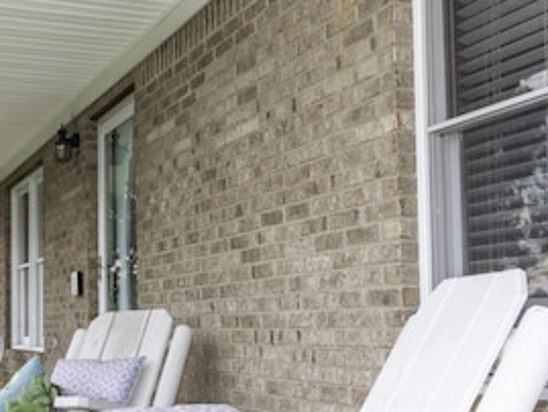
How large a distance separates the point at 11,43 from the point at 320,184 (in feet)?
8.68

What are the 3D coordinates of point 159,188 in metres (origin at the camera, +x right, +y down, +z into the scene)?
(-0.63, -0.09, 4.95)

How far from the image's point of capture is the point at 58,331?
272 inches

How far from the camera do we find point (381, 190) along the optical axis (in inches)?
121

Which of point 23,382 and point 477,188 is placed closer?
point 477,188

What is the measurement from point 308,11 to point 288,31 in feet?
0.55

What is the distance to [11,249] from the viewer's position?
9.01 meters

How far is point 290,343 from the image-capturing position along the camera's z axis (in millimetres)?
3612

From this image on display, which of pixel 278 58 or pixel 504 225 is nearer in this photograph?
pixel 504 225

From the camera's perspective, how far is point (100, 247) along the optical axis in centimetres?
603

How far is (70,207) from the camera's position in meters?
6.68

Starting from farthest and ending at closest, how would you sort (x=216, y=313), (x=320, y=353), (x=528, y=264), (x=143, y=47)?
(x=143, y=47), (x=216, y=313), (x=320, y=353), (x=528, y=264)

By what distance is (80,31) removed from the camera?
16.7 feet

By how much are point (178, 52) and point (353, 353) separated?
222 centimetres

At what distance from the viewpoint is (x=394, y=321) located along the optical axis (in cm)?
298

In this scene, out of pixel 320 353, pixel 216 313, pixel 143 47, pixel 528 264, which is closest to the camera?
pixel 528 264

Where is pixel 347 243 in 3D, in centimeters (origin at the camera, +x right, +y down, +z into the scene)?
(26, 14, 326)

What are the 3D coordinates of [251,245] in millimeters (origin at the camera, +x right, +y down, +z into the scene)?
(-100, 174, 3942)

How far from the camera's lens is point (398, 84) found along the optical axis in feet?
10.0

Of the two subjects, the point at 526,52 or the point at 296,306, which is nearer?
the point at 526,52

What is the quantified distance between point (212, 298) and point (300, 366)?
2.89ft

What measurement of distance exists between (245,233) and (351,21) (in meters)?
1.11

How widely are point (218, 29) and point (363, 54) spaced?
4.20ft
